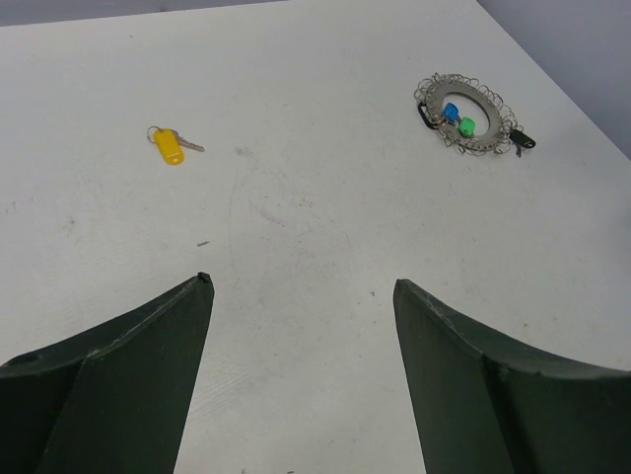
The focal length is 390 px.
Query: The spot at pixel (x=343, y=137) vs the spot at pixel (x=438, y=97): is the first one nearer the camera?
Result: yes
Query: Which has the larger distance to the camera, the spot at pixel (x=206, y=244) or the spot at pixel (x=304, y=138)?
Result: the spot at pixel (x=304, y=138)
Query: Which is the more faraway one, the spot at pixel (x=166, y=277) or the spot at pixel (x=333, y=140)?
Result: the spot at pixel (x=333, y=140)
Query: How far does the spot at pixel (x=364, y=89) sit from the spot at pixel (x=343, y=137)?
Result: 4.3 inches
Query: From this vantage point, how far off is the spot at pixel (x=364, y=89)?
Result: 22.3 inches
